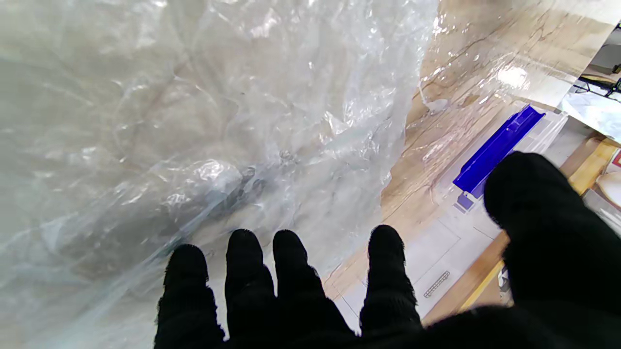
Estimate depth: the crate at 495,145. In mm, please. Answer: 380
farther from camera: the point at 302,147 than the point at 33,230? Answer: Yes.
how far away is the point at 302,13 from the camera in this shot
In mm, please. Answer: 113
Let me know the depth of the point at 133,191. In mm, please. Answer: 101
For the log: distance between the crate at 495,145 and the point at 267,88 in mm? Answer: 392
how far is it the point at 133,191 to the point at 33,230
In mm, please. Answer: 32
Looking at this photo, is the point at 267,88 or the point at 541,93 farther from where the picture was taken? Answer: point at 541,93
